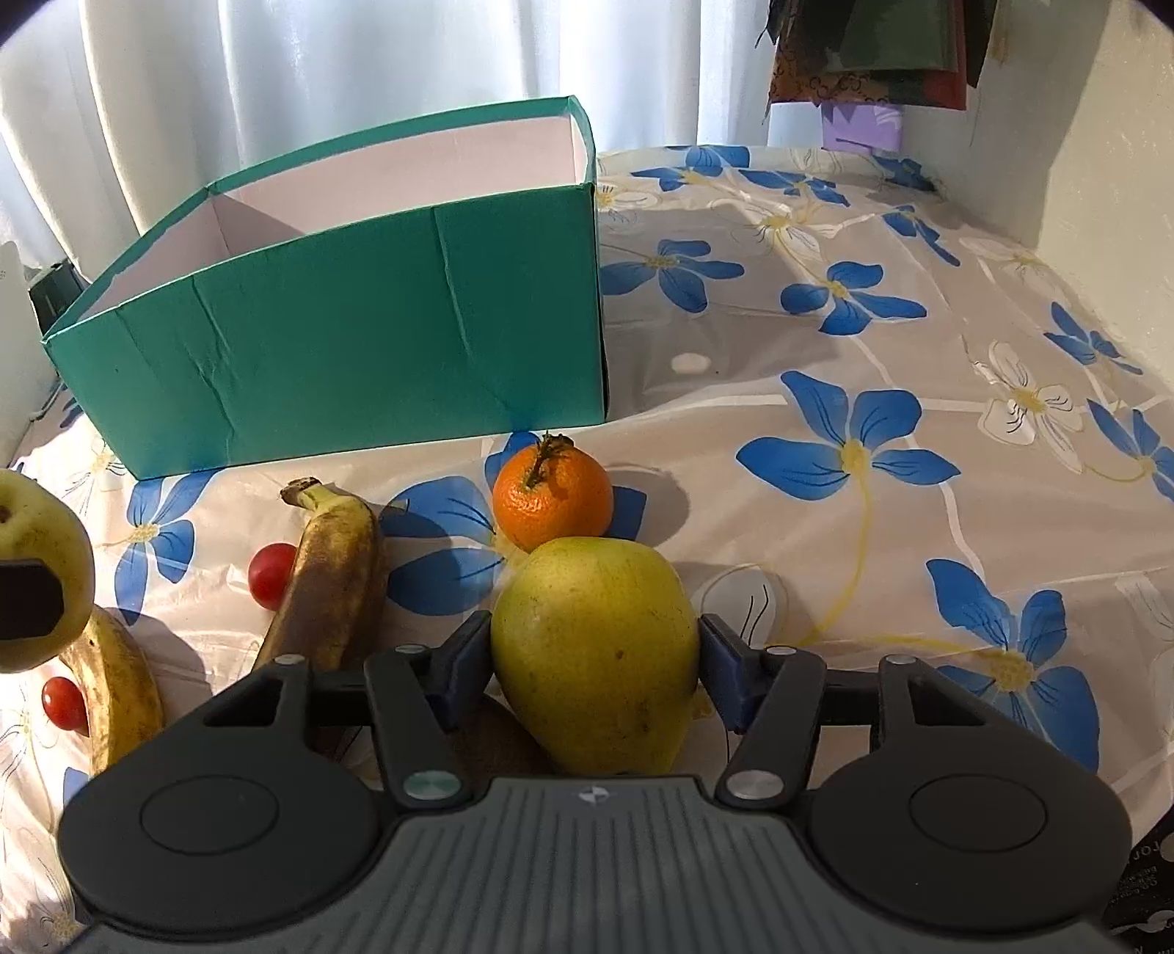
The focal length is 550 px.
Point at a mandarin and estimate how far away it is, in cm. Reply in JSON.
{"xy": [552, 497], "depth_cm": 17.7}
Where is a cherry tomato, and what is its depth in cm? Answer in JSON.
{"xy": [270, 574], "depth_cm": 17.9}
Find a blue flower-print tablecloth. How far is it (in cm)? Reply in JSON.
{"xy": [844, 441], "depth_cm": 22.9}
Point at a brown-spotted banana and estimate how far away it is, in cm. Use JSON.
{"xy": [327, 580], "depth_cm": 16.4}
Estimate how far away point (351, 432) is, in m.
0.233
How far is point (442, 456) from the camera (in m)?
0.235
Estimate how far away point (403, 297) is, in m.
0.184
